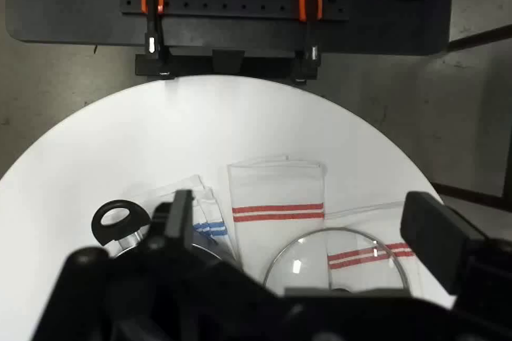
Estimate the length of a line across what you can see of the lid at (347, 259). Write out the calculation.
Real size: about 20.8 cm
Opposite edges: (272, 261), (397, 258)
Size in the image = sqrt((397 - 272)^2 + (261 - 258)^2) = 125 px
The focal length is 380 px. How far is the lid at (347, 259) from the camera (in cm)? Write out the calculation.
Distance from the camera = focal length * real size / size in the image = 380 * 20.8 / 125 = 63.2 cm
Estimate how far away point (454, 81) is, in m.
1.381
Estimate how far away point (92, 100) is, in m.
1.369
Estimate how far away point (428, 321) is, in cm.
8.9
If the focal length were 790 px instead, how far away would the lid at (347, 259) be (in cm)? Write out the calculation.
Distance from the camera = focal length * real size / size in the image = 790 * 20.8 / 125 = 131.5 cm
